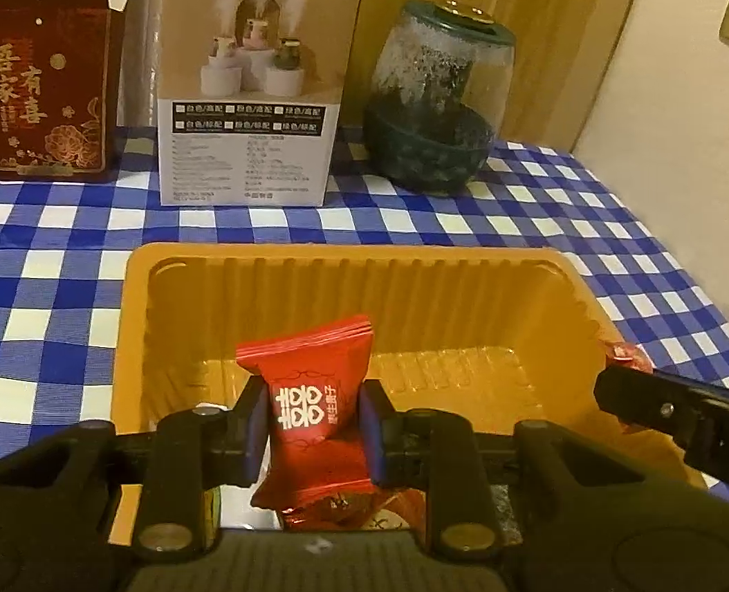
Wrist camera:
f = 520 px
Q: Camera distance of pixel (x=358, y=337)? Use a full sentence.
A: From the look of it, pixel (x=358, y=337) is 6.4 inches from the camera.
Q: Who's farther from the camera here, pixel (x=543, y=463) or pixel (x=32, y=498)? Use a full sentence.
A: Of pixel (x=543, y=463) and pixel (x=32, y=498), the more remote from the camera is pixel (x=543, y=463).
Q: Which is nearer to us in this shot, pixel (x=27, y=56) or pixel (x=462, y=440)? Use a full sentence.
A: Between pixel (x=27, y=56) and pixel (x=462, y=440), the lens is nearest to pixel (x=462, y=440).
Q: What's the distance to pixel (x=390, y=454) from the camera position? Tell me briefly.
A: Pixel (x=390, y=454) sits 3.9 inches from the camera.
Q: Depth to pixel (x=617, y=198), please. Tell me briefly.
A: In camera coordinates, pixel (x=617, y=198) has a depth of 23.0 inches.
